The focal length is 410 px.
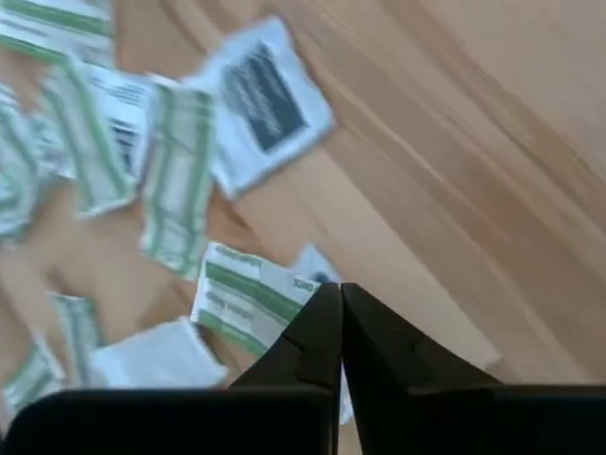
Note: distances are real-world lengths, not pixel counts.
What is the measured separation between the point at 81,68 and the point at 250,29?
0.097m

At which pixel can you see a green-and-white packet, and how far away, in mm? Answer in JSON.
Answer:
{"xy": [248, 300], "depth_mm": 163}

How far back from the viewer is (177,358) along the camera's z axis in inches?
7.42

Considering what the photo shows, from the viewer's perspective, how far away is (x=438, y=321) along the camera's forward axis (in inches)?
5.11

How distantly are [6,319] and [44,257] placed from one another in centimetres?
6.9

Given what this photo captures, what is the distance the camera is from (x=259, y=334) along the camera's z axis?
0.533 feet

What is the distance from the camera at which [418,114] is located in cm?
12.8

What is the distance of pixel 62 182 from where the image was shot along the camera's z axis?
0.218 m

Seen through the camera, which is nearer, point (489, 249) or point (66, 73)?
point (489, 249)

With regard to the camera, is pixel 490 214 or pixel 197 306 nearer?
pixel 490 214

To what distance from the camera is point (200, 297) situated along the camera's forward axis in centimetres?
17.8

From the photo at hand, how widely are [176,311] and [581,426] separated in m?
0.175

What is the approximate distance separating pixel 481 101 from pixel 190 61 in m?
0.115

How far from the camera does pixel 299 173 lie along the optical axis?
15.0 centimetres

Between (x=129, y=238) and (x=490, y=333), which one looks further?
(x=129, y=238)

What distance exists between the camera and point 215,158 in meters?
0.165

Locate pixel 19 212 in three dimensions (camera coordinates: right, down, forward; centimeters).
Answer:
(-16.2, -0.8, 23.3)

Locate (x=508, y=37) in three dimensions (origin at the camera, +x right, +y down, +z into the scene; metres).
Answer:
(0.058, -0.053, 0.114)
